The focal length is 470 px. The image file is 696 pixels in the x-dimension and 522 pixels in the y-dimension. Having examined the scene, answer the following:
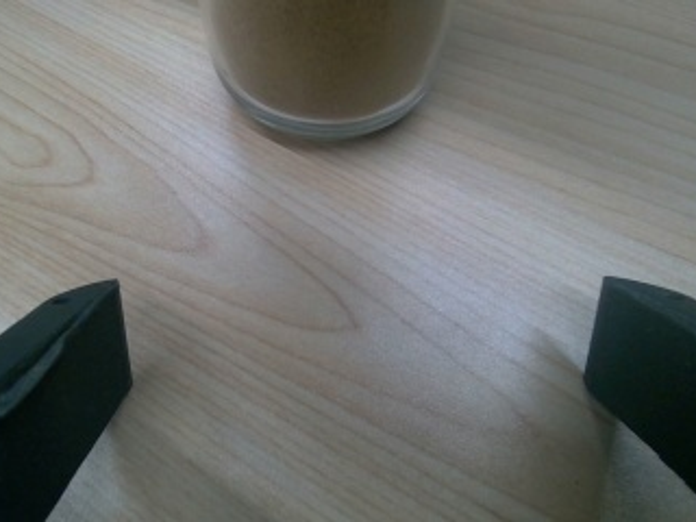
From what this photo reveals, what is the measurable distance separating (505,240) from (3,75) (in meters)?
0.11

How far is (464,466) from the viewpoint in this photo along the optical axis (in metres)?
0.07

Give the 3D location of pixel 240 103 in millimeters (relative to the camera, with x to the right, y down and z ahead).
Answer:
(-20, -30, 88)

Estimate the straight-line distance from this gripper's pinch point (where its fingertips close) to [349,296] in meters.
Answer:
0.04

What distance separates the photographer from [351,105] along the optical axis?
82 millimetres

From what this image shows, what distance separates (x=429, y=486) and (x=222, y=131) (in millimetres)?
72

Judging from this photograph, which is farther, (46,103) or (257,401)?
(46,103)

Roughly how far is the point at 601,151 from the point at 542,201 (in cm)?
1.8

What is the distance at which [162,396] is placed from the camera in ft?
0.22

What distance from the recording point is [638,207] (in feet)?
0.29

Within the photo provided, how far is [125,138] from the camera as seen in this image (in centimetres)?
9.0

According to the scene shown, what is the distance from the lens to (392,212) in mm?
85

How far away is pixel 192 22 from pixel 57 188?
0.05 meters

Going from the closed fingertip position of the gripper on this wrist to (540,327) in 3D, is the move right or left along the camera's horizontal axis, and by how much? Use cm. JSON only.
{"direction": "right", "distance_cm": 3.0}

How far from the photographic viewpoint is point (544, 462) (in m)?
0.07

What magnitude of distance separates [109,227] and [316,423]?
4.9 centimetres

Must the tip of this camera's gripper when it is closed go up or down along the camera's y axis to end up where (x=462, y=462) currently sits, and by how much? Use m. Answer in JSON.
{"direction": "down", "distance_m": 0.022}

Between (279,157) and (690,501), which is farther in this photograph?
(279,157)

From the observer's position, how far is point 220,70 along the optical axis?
86 mm

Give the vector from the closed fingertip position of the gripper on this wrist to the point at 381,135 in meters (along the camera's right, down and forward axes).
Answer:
(0.007, -0.031, -0.019)

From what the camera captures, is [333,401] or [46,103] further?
[46,103]

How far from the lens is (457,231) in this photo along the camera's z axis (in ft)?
0.28

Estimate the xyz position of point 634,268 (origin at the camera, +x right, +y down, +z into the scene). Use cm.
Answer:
(4.8, 0.1, 8.3)

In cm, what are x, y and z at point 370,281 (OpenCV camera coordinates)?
(0.4, 0.3, 7.9)

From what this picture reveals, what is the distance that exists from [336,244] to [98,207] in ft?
0.14
